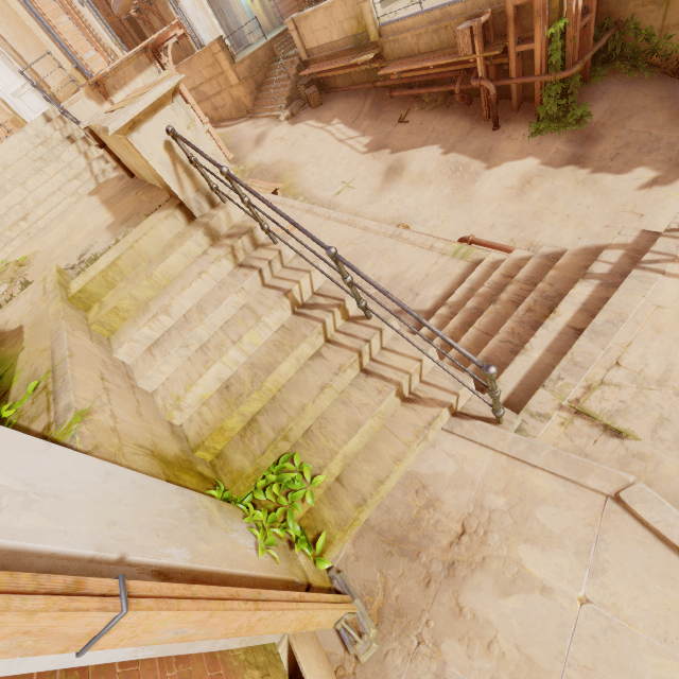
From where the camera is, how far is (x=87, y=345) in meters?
3.53

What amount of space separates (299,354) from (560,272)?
3.62 metres

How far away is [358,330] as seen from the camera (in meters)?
3.67

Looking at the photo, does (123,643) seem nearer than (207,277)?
Yes

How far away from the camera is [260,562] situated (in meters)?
2.37

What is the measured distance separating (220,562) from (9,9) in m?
17.7

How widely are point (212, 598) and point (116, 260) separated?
4.13 meters

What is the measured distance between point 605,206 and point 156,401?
33.5ft

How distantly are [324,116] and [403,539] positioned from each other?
661 inches

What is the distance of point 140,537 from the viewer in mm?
1685

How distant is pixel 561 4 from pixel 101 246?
11595 mm

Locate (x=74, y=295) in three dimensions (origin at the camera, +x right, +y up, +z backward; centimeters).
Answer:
(-326, 54, -418)

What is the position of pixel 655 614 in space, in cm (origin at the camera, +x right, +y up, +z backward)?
(197, -172, -212)

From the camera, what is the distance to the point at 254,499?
3.27 m

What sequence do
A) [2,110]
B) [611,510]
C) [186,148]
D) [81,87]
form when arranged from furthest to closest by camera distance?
1. [2,110]
2. [81,87]
3. [186,148]
4. [611,510]

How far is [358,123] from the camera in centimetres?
1390

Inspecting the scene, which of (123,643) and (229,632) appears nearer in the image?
(123,643)

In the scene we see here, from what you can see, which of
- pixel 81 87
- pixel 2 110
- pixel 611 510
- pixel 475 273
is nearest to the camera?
pixel 611 510

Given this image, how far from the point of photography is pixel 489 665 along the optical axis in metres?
2.30

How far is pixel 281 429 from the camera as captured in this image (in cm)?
334

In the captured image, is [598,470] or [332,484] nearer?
[598,470]

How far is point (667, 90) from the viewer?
8781 millimetres

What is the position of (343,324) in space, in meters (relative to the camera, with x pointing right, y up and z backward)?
(0.04, 0.17, -3.82)
